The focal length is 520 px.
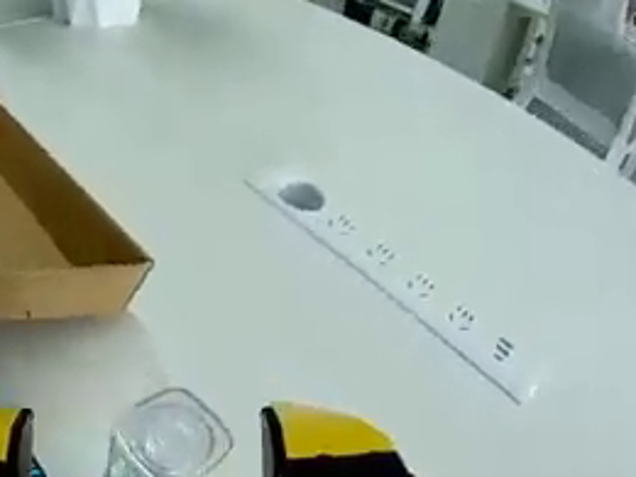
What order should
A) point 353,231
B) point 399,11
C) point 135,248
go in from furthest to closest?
point 399,11
point 353,231
point 135,248

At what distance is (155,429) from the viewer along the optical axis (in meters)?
0.131

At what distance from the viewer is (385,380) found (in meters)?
0.325

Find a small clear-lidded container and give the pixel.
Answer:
[165, 463]

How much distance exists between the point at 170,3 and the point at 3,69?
1.302 feet

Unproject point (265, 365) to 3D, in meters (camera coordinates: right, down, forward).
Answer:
(-0.029, 0.076, 0.305)

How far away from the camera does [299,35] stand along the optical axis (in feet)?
2.675

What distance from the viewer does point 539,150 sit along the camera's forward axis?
72.6cm

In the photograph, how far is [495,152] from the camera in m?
0.658

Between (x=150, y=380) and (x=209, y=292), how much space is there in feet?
0.266

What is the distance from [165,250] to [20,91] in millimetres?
274

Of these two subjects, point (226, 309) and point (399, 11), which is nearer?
point (226, 309)

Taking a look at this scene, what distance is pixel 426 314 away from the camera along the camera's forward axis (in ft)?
1.259

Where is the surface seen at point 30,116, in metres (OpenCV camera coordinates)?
(-0.271, -0.117, 0.428)

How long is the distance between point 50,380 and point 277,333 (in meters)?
0.143

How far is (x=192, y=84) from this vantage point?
56.5 centimetres

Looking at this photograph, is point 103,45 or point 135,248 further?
point 103,45

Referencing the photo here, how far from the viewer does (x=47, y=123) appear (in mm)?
425
